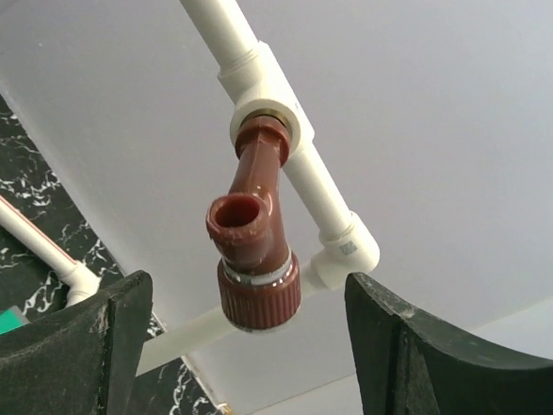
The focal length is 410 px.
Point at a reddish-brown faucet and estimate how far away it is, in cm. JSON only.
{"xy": [257, 266], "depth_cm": 15.0}
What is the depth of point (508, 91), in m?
0.57
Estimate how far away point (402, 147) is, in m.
0.61
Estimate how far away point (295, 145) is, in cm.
21.4
